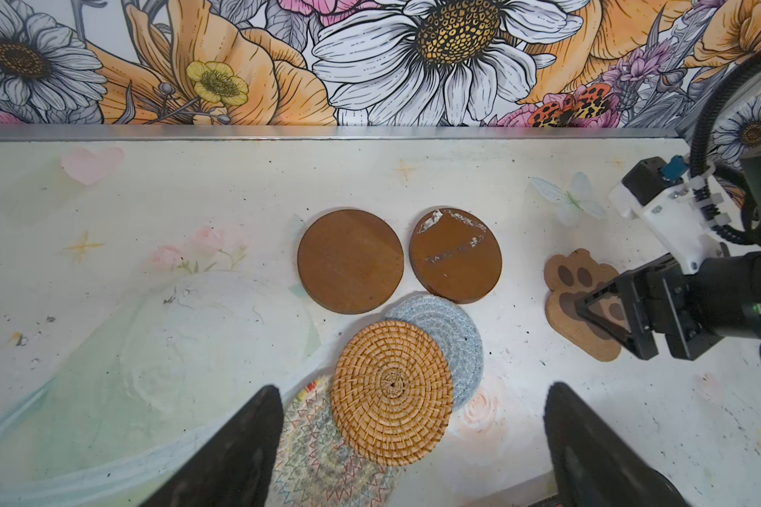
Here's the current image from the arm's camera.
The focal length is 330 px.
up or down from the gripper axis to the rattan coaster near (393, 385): down
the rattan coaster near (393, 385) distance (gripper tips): 0.216 m
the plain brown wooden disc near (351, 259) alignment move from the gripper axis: left by 0.064 m, then down by 0.103 m
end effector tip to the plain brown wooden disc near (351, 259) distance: 0.260 m
